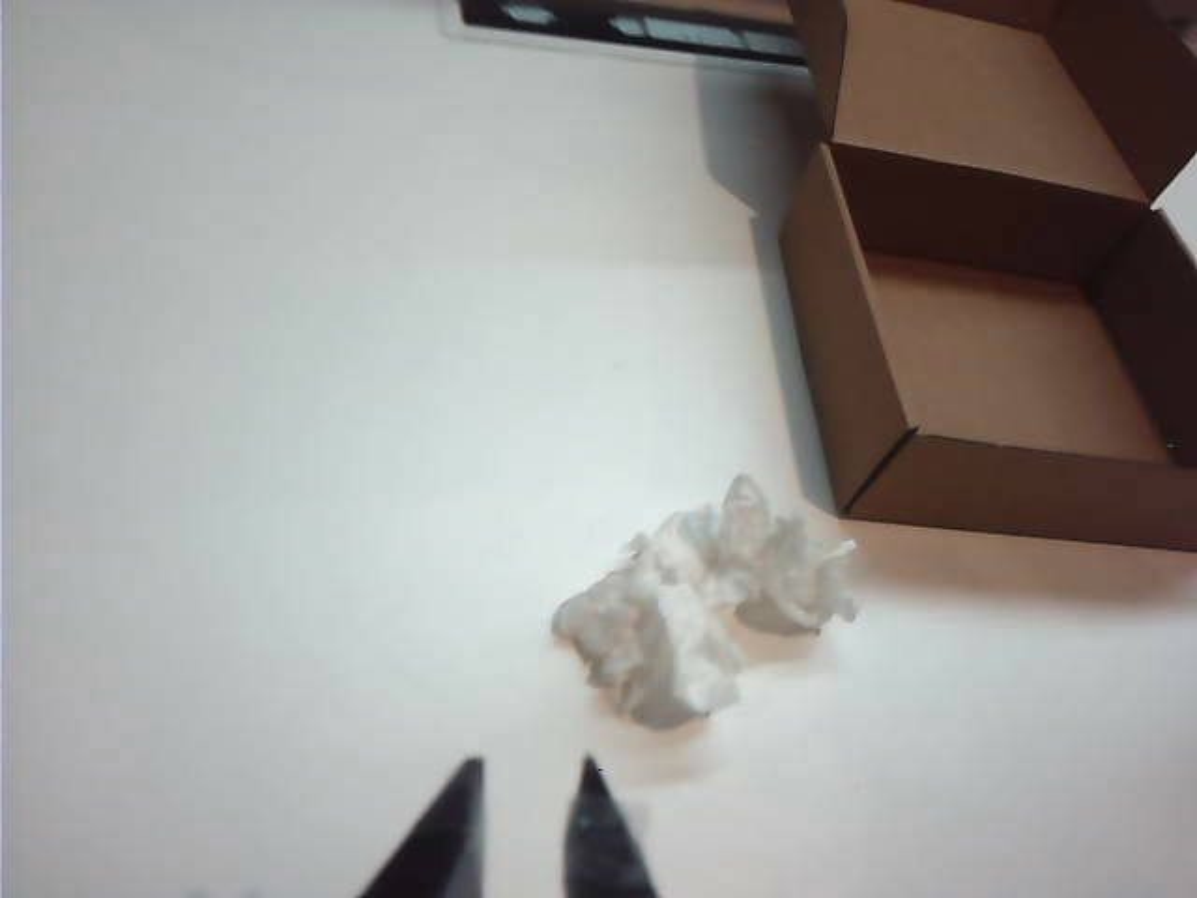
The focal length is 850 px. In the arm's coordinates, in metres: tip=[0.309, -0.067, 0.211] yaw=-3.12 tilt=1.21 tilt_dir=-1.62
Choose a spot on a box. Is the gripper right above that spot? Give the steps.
Box: at (992, 375)
Going straight down, the gripper lands: below the picture
Error right in the picture: about 0.242 m
Error up in the picture: about 0.289 m
Picture right, in the arm's axes = (cos(yaw), sin(yaw)) = (cos(-3.12), sin(-3.12)) = (-1.000, -0.022)
Picture up, in the arm's axes = (-sin(yaw), cos(yaw)) = (0.022, -1.000)
Move = error right * picture right + error up * picture up = 0.242 * (-1.000, -0.022) + 0.289 * (0.022, -1.000) = (-0.236, -0.294) m
Target = tip + move = (0.309, -0.067) + (-0.236, -0.294) = (0.073, -0.361) m
Length of the move = sqrt((-0.236)^2 + (-0.294)^2) = 0.377 m
Lined up (within 0.02 m)? 0.377 >= 0.02, so no
